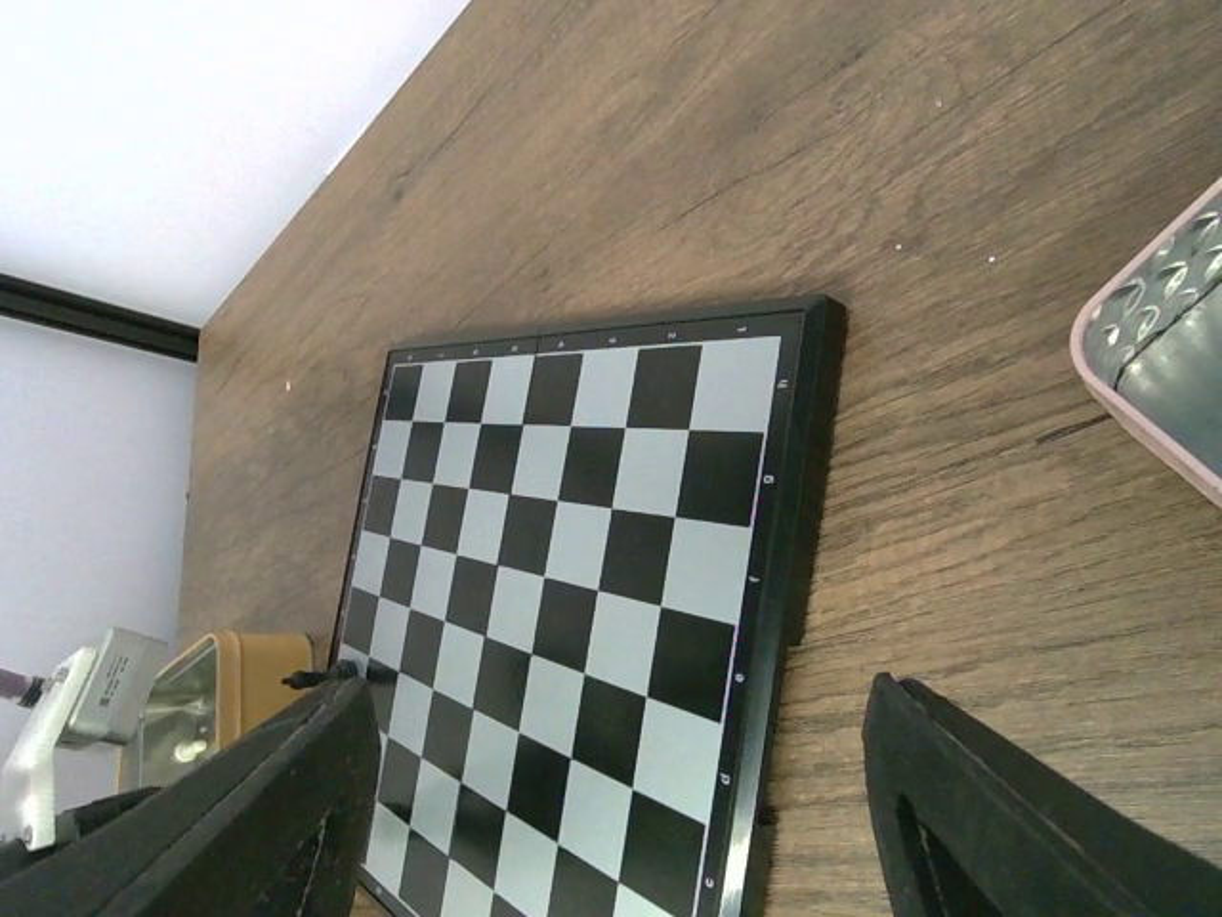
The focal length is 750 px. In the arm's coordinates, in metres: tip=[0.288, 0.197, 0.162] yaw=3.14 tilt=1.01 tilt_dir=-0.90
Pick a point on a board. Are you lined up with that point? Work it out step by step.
Board: at (583, 543)
Where the gripper would land if it went straight down: (1010, 702)
Error right in the picture ~ -0.142 m
Error up in the picture ~ 0.057 m
Picture right, in the arm's axes = (cos(yaw), sin(yaw)) = (cos(3.14), sin(3.14)) = (-1.000, 0.002)
Picture up, in the arm's axes = (-sin(yaw), cos(yaw)) = (-0.002, -1.000)
Move = error right * picture right + error up * picture up = -0.142 * (-1.000, 0.002) + 0.057 * (-0.002, -1.000) = (0.142, -0.057) m
New position = tip + move = (0.288, 0.197) + (0.142, -0.057) = (0.430, 0.140) m
Distance to move = sqrt(0.142**2 + (-0.057)**2) = 0.153 m
Lined up (within 0.02 m)? 0.153 >= 0.02, so no
